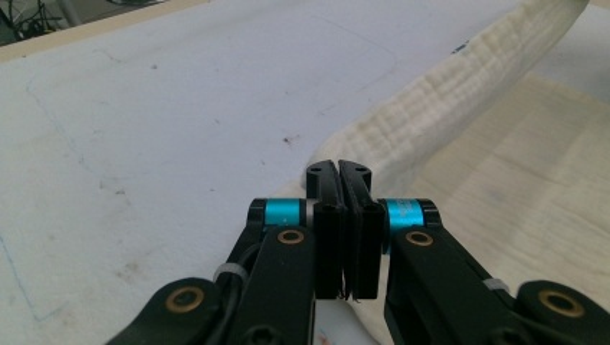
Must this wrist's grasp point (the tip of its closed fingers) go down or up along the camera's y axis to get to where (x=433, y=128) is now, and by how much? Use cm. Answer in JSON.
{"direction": "up", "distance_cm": 3.1}

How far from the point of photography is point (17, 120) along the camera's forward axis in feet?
0.767

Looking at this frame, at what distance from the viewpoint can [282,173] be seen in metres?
0.211

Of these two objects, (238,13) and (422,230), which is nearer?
(422,230)

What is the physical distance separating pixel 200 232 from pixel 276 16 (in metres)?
0.292

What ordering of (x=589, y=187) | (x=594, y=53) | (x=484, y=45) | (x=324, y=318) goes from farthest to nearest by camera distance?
(x=594, y=53)
(x=589, y=187)
(x=484, y=45)
(x=324, y=318)

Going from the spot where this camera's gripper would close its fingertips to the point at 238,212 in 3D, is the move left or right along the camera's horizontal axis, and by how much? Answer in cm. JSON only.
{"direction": "left", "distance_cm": 5.0}

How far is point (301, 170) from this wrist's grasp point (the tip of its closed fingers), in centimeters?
10.2

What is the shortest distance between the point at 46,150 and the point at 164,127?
0.079 m

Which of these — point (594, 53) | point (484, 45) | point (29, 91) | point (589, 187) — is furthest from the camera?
point (594, 53)

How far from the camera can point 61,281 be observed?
156 mm

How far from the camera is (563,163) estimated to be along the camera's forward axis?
9.12 inches

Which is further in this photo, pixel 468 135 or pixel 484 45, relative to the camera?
pixel 468 135

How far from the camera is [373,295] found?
8.2 cm

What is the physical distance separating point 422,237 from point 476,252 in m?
0.131

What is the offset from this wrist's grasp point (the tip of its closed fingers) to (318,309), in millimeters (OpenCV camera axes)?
(-3, 61, 40)

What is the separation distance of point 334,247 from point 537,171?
0.710 feet

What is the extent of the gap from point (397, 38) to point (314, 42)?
0.096 m

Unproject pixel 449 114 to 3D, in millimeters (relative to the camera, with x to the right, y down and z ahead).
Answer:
(85, -34, 182)

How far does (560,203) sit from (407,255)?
204mm

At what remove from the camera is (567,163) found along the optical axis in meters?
0.232

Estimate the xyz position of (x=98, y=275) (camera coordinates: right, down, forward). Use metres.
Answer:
(-0.105, 0.053, 0.159)

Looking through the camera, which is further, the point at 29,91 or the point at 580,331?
the point at 29,91

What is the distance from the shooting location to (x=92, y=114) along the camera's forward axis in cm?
24.2

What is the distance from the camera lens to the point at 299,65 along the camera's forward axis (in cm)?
30.0

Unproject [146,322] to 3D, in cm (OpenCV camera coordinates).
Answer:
(-2.6, 2.5, 5.0)

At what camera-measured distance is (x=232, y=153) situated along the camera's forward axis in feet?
0.725
